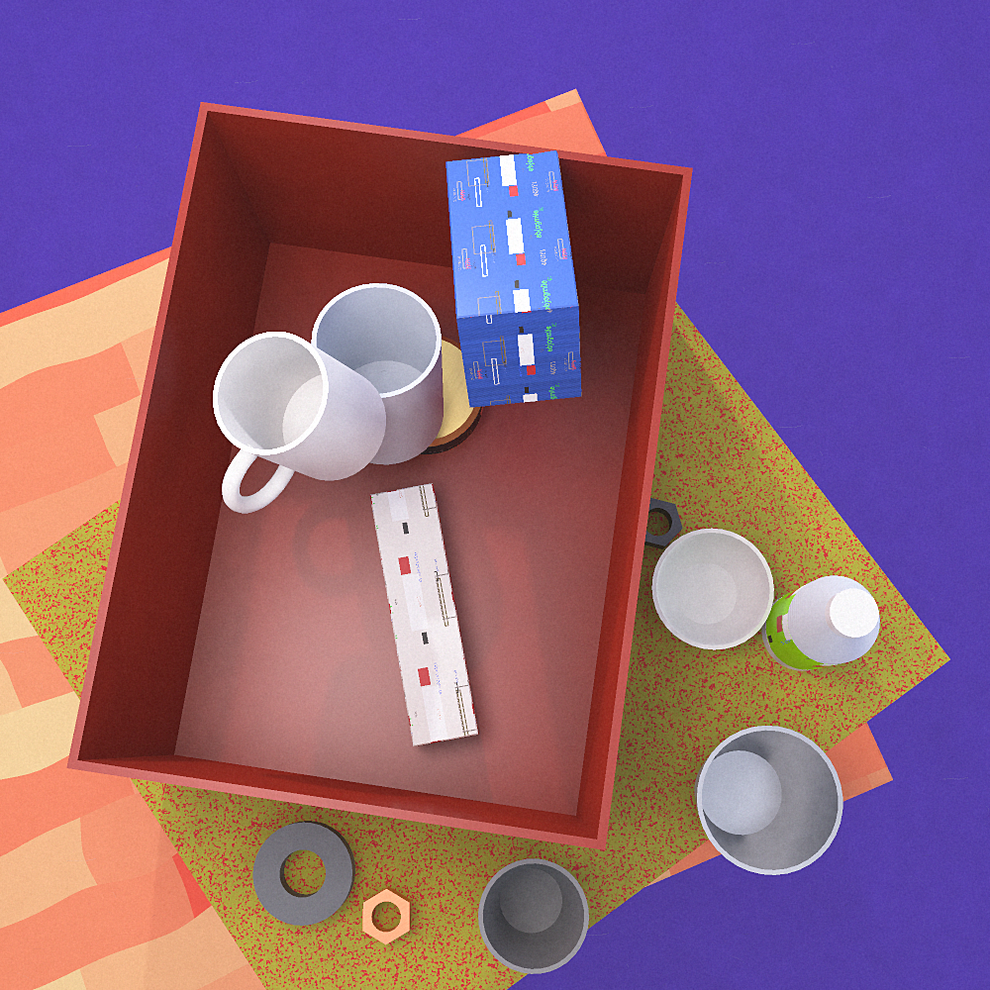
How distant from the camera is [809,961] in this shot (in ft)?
5.81

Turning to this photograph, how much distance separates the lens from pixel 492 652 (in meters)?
0.95

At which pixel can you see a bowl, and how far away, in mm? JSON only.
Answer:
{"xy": [713, 589], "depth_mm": 960}

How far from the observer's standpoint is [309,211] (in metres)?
0.94

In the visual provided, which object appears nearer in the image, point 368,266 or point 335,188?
point 335,188

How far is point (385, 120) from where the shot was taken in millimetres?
1994

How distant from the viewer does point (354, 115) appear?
2.00 m

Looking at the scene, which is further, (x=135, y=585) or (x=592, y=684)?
(x=592, y=684)

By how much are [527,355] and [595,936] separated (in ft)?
4.04

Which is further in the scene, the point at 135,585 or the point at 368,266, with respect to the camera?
the point at 368,266

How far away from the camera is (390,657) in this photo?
95.4 centimetres

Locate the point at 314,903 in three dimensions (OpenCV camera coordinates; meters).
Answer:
(-0.124, 0.281, 0.908)

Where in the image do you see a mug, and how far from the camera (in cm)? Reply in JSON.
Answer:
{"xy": [390, 359], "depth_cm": 95.1}

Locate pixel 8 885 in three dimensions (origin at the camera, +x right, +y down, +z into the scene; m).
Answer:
(-0.343, 0.276, 0.930)

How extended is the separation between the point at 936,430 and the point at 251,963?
1339 mm

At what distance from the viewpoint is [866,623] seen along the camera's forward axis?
810mm

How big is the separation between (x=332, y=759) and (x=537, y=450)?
0.27 metres

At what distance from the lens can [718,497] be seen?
97.6cm

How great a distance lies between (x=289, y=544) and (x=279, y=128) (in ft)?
1.01
